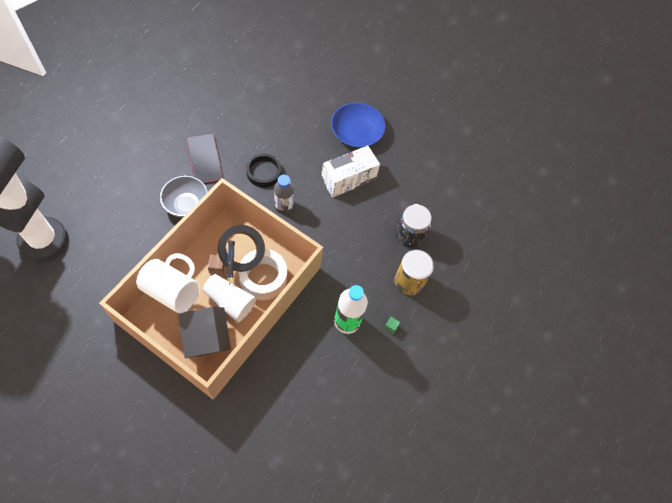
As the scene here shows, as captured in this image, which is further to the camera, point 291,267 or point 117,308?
point 291,267

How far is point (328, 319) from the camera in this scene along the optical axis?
1.405 metres

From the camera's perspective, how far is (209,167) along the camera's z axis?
154.9 centimetres

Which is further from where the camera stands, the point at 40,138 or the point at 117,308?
the point at 40,138

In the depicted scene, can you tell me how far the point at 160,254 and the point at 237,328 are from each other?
0.244m

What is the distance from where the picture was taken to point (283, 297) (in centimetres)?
130.9

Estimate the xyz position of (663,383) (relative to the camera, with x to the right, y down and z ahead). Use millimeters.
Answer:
(768, 310, 1407)

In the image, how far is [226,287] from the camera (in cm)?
134.7

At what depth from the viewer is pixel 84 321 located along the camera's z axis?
1353mm

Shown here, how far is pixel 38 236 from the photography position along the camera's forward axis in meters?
1.340

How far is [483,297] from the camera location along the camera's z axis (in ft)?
4.799

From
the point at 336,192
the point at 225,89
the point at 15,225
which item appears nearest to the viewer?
the point at 15,225

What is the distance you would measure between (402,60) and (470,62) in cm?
20.8

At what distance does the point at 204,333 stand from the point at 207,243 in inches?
10.90

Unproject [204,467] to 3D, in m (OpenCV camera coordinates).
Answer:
(-0.276, 0.453, 1.243)

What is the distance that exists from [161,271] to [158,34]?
0.845 m

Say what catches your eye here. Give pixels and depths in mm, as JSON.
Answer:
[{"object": "mug", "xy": [169, 283], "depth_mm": 1252}, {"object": "box", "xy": [204, 332], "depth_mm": 1266}]

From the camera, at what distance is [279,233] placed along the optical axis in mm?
1428
